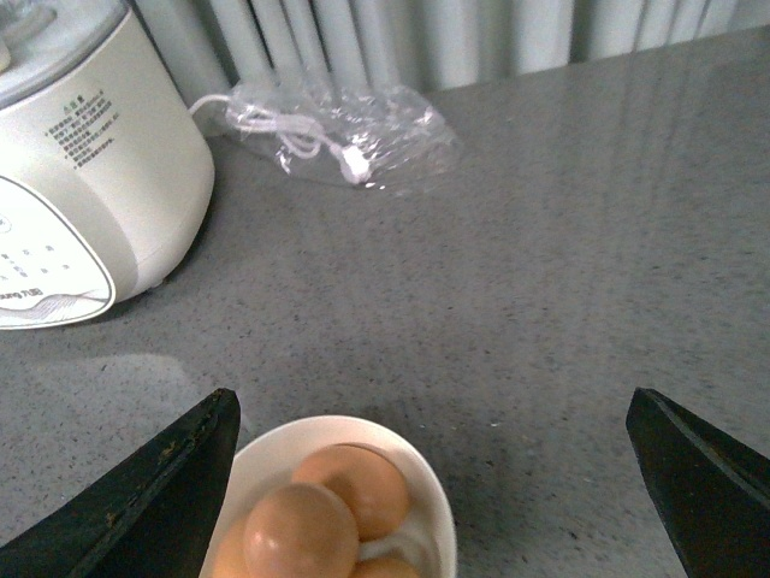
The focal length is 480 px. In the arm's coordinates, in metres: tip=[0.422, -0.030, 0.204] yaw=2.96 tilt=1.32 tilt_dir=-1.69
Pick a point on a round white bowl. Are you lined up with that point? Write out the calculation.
Round white bowl: pixel (424, 541)
Going straight down, the gripper lands: below the image
Offset right in the image ≈ -0.019 m
Offset up in the image ≈ 0.016 m
Image right, in the arm's axes = (cos(yaw), sin(yaw)) = (cos(2.96), sin(2.96)) = (-0.984, 0.181)
Image up, in the arm's axes = (-sin(yaw), cos(yaw)) = (-0.181, -0.984)
Move = offset right × image right + offset up × image up = -0.019 × (-0.984, 0.181) + 0.016 × (-0.181, -0.984) = (0.016, -0.019) m
Target = tip + move = (0.422, -0.030) + (0.016, -0.019) = (0.438, -0.049) m
Length of the move = √(0.016² + (-0.019)²) = 0.025 m
Lined up (within 0.02 m)? 0.025 ≥ 0.02, so no
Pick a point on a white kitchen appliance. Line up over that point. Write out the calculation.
White kitchen appliance: pixel (108, 167)
Going straight down, the gripper lands: below the image
Offset right in the image ≈ -0.197 m
Offset up in the image ≈ 0.214 m
Image right, in the arm's axes = (cos(yaw), sin(yaw)) = (cos(2.96), sin(2.96)) = (-0.984, 0.181)
Image up, in the arm's axes = (-sin(yaw), cos(yaw)) = (-0.181, -0.984)
Move = offset right × image right + offset up × image up = -0.197 × (-0.984, 0.181) + 0.214 × (-0.181, -0.984) = (0.155, -0.246) m
Target = tip + move = (0.422, -0.030) + (0.155, -0.246) = (0.577, -0.276) m
Length of the move = √(0.155² + (-0.246)²) = 0.291 m
Already lined up (within 0.02 m)? 0.291 ≥ 0.02, so no
